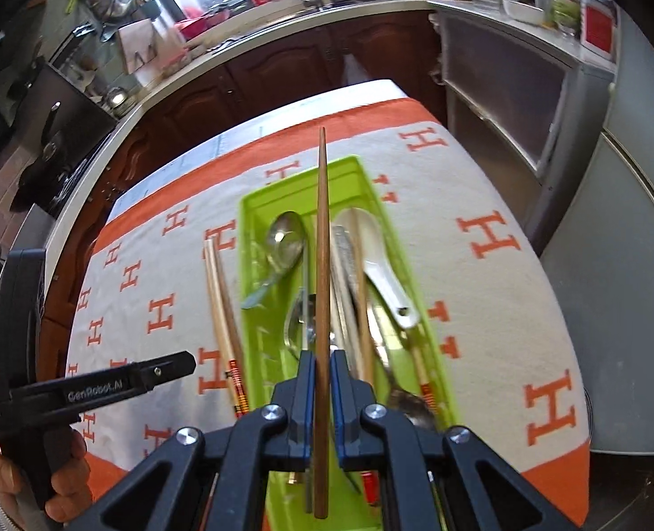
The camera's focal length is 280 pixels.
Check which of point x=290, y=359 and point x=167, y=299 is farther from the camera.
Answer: point x=167, y=299
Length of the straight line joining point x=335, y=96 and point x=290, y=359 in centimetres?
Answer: 42.6
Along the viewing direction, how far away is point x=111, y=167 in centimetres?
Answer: 58.4
